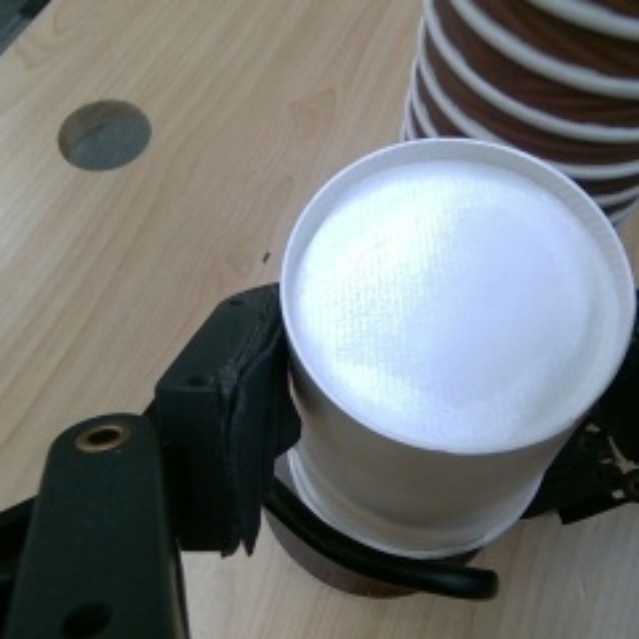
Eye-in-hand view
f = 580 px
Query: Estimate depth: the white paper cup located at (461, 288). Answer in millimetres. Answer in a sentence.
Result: In this image, the depth of the white paper cup located at (461, 288) is roughly 90 mm.
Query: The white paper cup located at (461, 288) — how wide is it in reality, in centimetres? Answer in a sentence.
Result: The estimated width of the white paper cup located at (461, 288) is 4.9 cm.
